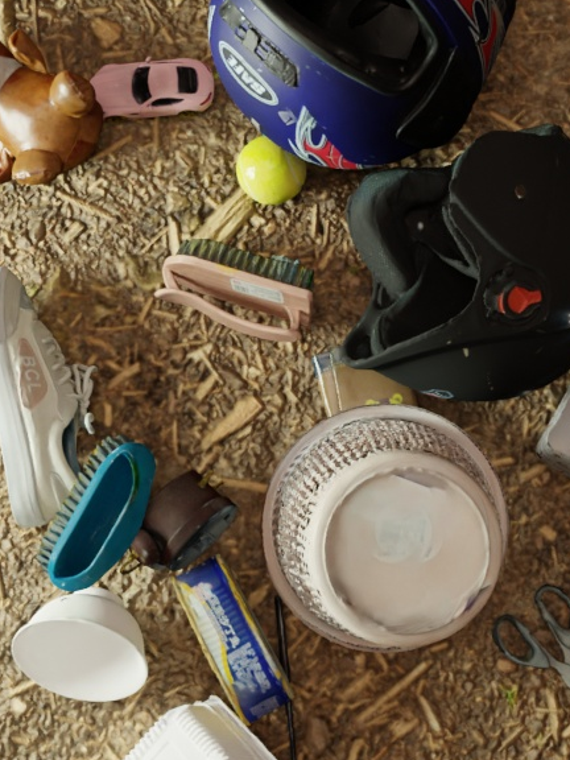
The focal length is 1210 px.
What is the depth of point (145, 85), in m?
1.151
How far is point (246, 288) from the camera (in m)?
1.093
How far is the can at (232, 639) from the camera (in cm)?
106.6
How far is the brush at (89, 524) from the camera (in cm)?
104.2
